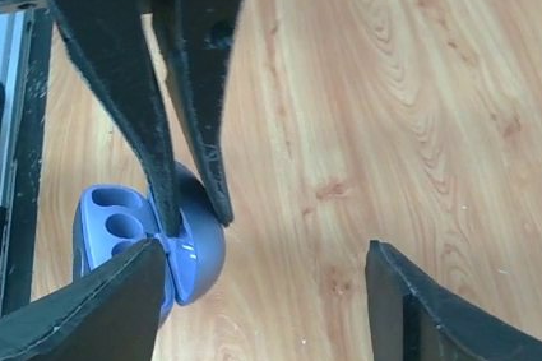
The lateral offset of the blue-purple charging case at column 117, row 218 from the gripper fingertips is 2.1 in to the left.
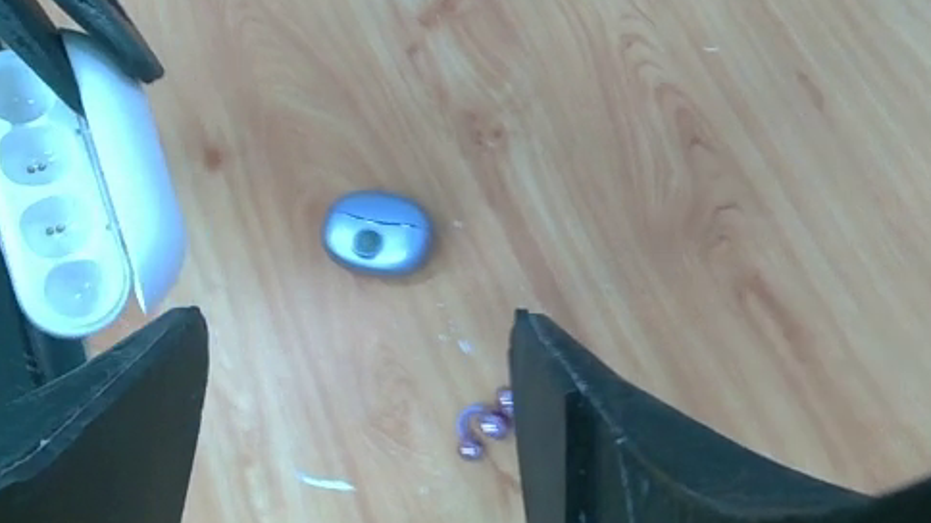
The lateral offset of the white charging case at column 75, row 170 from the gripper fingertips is 2.5 in to the left.
